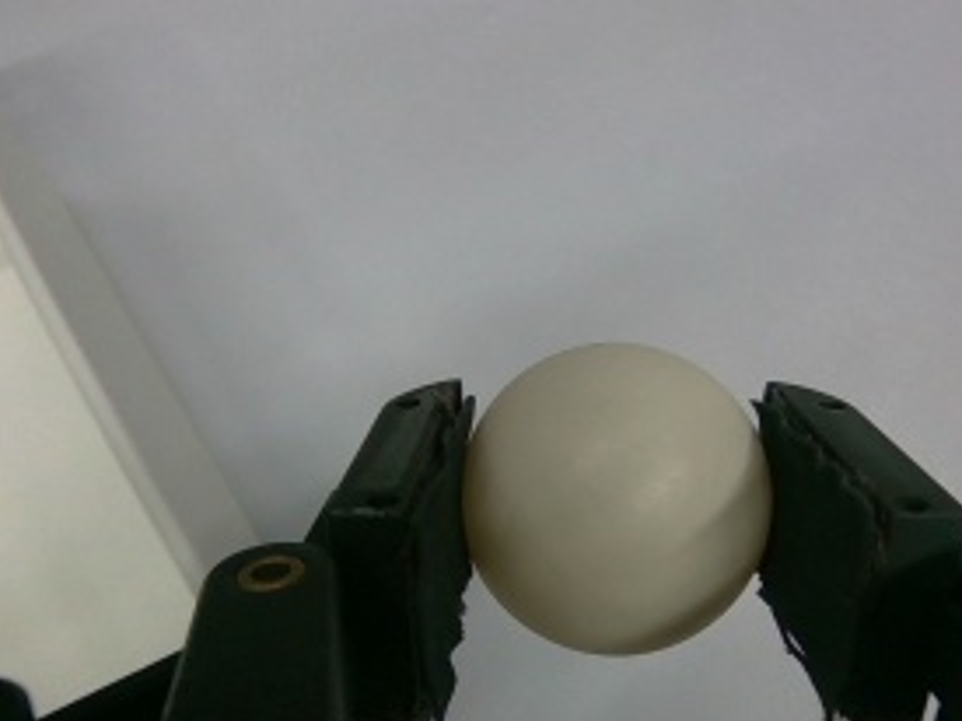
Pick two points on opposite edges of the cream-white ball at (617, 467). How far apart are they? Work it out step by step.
Physical size ~ 3.4 cm
Endpoints: (617, 344), (617, 652)
Size in pixels = 652 - 344 = 308 px
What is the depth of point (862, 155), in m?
0.264
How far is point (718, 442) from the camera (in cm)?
8.0
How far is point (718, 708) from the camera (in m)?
0.197
